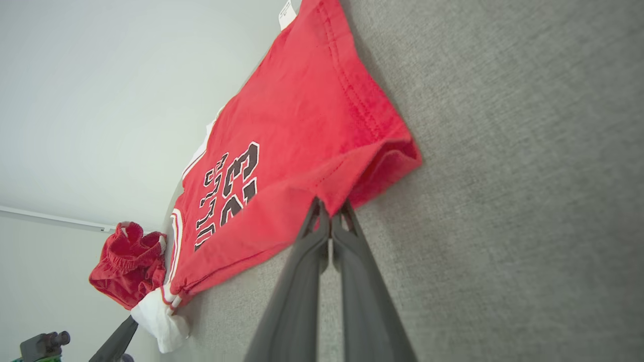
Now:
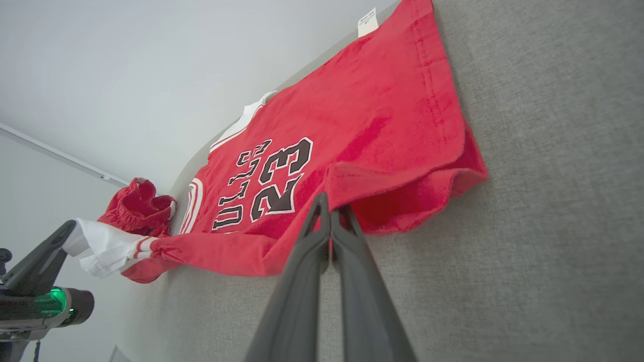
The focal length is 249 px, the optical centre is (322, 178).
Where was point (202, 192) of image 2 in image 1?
[181, 221]
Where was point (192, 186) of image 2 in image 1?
[172, 217]
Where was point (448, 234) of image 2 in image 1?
[374, 200]
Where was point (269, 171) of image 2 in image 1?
[229, 183]
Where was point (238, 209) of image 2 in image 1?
[211, 228]
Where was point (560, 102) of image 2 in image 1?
[449, 41]
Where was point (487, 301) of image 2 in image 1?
[415, 257]
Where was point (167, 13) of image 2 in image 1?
[109, 56]
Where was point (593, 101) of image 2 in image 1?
[477, 31]
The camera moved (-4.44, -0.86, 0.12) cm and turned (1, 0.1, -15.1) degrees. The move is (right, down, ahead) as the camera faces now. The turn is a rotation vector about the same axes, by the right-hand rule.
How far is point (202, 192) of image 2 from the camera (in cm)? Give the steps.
Same point in image 1: (181, 221)
Lens distortion: small
With the camera's turn undone = (181, 221) rotated by (-1, -0.1, 15.1) degrees = (173, 187)
Parallax in x = 173 - 202 = -29 px
Pixels from centre = 173 - 322 = -149 px
Depth = (focal length * move right - pixels from centre * move ahead) / parallax = (249 * (-4.44) - (-149) * 0.12) / (-29) = (-1105.56 - (-17.88)) / (-29) = -1087.68 / (-29) = 37.5 cm
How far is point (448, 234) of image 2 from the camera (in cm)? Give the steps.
Same point in image 1: (374, 200)
Lens distortion: small
With the camera's turn undone = (374, 200) rotated by (-1, -0.1, 15.1) degrees = (366, 217)
Parallax in x = 366 - 448 = -82 px
Pixels from centre = 366 - 322 = 44 px
Depth = (focal length * move right - pixels from centre * move ahead) / parallax = (249 * (-4.44) - 44 * 0.12) / (-82) = (-1105.56 - 5.28) / (-82) = -1110.84 / (-82) = 13.5 cm
